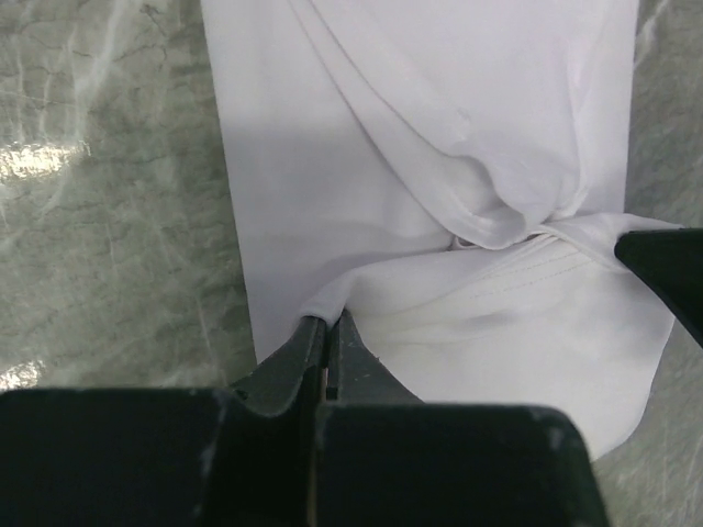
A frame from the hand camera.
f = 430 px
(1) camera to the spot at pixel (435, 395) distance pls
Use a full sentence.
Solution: The spot at pixel (435, 395) has a depth from the camera of 20.1 cm.
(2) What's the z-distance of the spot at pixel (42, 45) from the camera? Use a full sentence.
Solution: Measured from the camera, the spot at pixel (42, 45) is 12.3 cm away.
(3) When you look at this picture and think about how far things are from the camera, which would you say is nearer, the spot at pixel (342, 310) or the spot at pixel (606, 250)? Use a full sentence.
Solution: Out of the spot at pixel (342, 310) and the spot at pixel (606, 250), closest to the camera is the spot at pixel (342, 310).
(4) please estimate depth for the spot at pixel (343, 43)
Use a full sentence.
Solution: Along the camera's viewing axis, the spot at pixel (343, 43) is 15.6 cm out.
